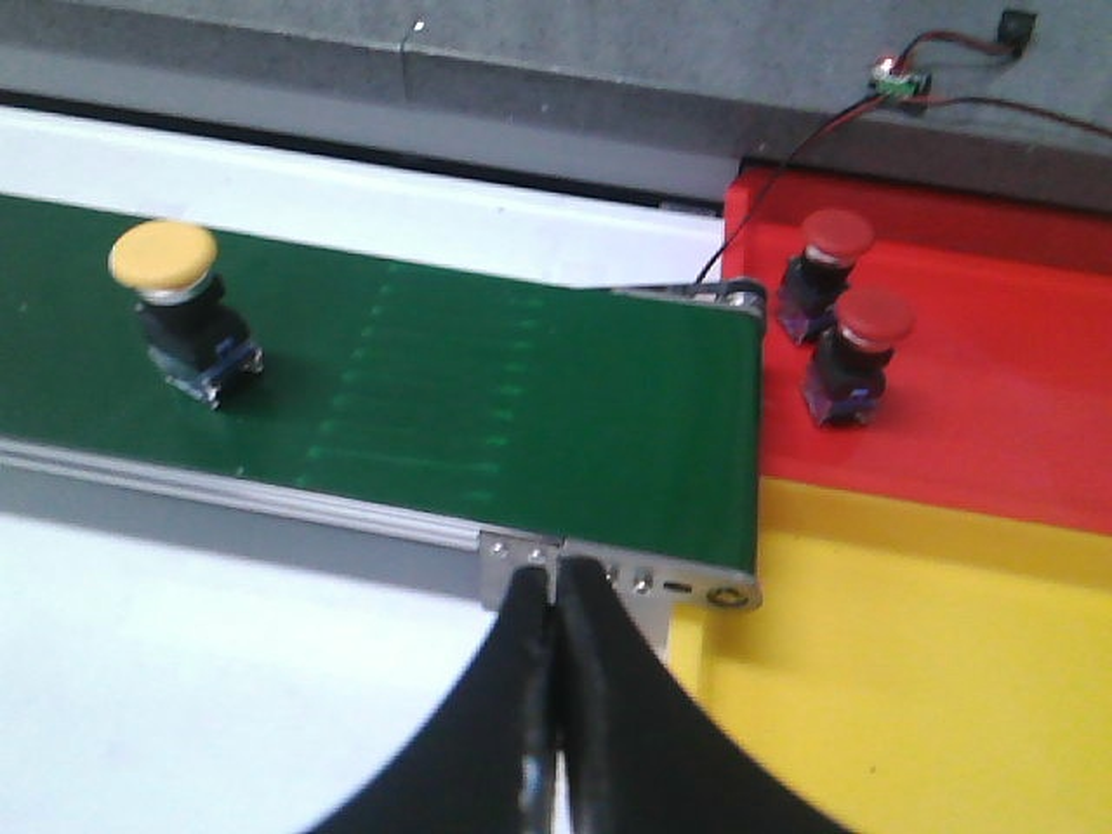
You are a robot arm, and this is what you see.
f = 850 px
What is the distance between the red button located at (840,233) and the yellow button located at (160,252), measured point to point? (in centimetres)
33.3 cm
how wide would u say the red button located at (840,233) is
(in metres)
0.036 m
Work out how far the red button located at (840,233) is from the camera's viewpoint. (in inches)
18.1 in
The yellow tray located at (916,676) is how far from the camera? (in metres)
0.383 m
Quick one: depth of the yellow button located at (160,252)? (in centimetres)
33.1 cm
